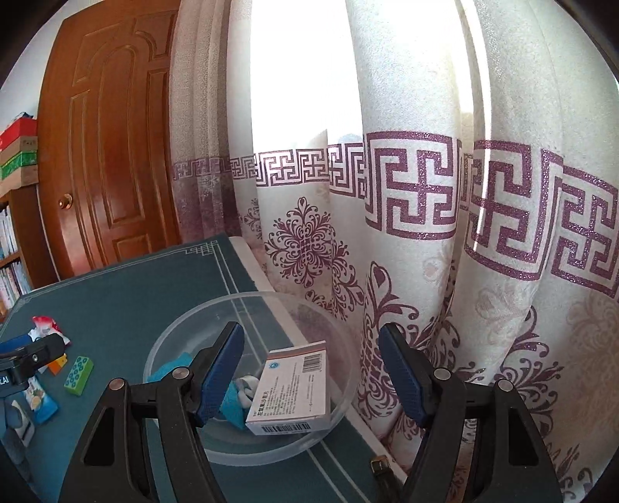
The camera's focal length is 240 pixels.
**depth check: the bowl at (186, 329) vs point (289, 284), which is farther**
Point (289, 284).

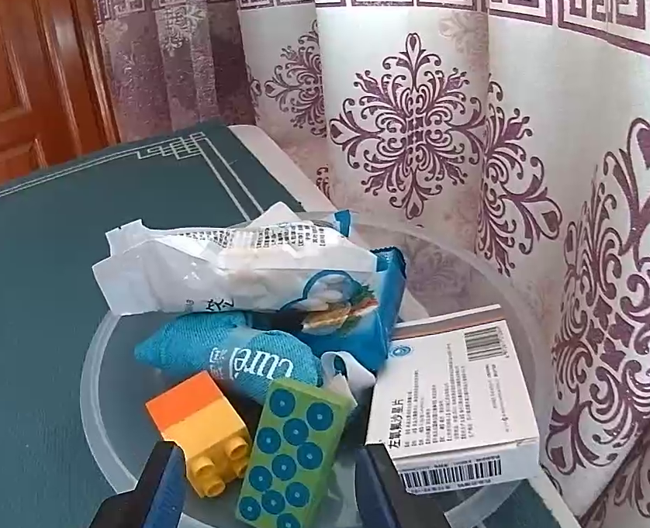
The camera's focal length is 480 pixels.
**depth check: the white box at (452, 401) vs the blue pouch at (228, 359), which is farther**
The blue pouch.

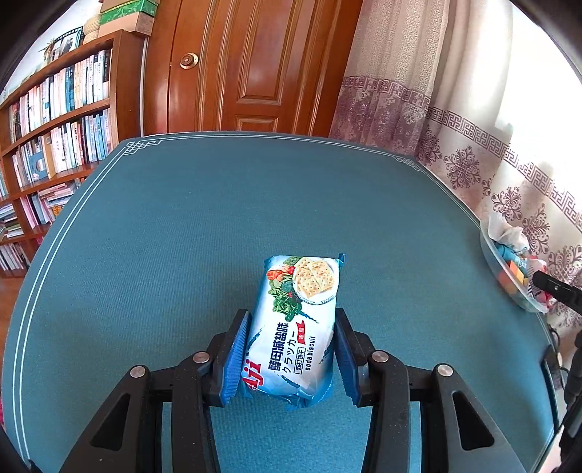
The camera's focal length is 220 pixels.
**depth check: point (314, 247) vs point (162, 249), which is farther**
Point (314, 247).

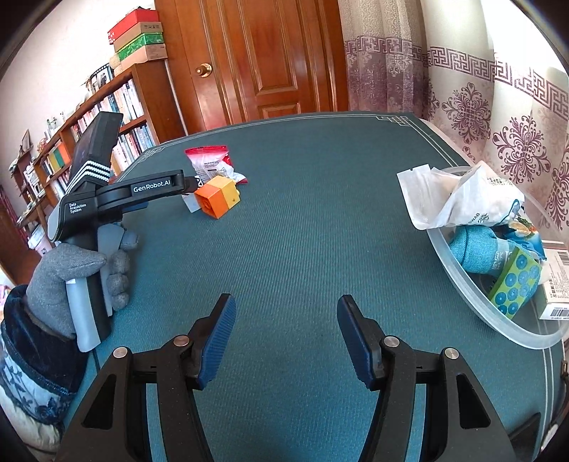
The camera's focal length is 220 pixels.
**depth check: point (421, 239) vs point (299, 140), which is farther**
Point (299, 140).

